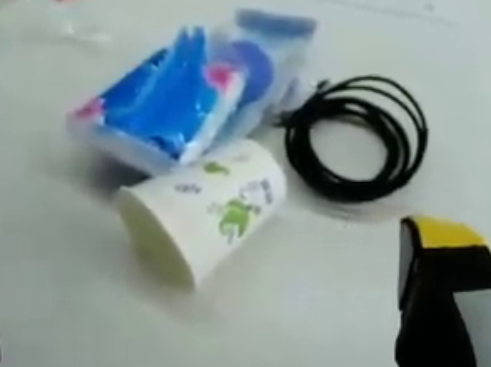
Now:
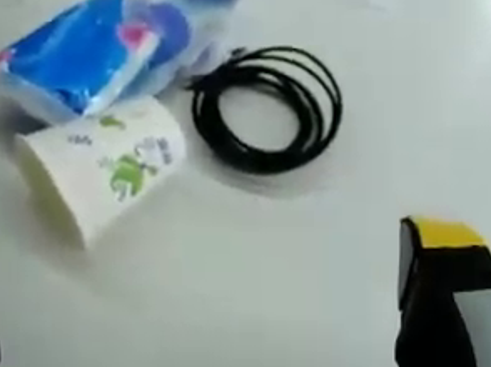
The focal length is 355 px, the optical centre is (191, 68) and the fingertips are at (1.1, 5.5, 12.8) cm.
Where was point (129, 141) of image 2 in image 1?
[234, 185]
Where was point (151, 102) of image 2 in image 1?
[248, 144]
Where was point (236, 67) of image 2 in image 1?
[323, 100]
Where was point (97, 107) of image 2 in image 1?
[194, 152]
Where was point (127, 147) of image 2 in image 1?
[234, 192]
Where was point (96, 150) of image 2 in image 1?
[204, 197]
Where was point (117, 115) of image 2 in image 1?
[220, 161]
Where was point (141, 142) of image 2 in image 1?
[245, 186]
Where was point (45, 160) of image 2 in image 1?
[156, 211]
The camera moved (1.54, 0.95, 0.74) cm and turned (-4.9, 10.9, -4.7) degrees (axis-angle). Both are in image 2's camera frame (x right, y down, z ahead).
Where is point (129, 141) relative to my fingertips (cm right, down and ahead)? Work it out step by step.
Match in image 1: (234, 185)
Lens distortion: too large to triangulate
Depth by eye ≈ 17.5 cm
Right of the camera ≈ -3.2 cm
Down from the camera ≈ 3.7 cm
From the fingertips = (right, down, depth) - fingertips = (-3.2, 3.7, 17.5) - (1.1, 5.5, 12.8) = (-4.3, -1.8, 4.7) cm
Would closing now pinch that exact spot? no
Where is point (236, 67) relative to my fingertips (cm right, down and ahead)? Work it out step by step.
Match in image 1: (323, 100)
Lens distortion: too large to triangulate
Depth by eye ≈ 28.5 cm
Right of the camera = (x - centre x) * depth / focal length = (236 - 191) * 28.5 / 355 = 3.6 cm
Down from the camera = (y - centre y) * depth / focal length = (67 - 68) * 28.5 / 355 = -0.1 cm
From the fingertips = (right, down, depth) - fingertips = (3.6, -0.1, 28.5) - (1.1, 5.5, 12.8) = (2.5, -5.6, 15.7) cm
Would closing now pinch that exact spot? no
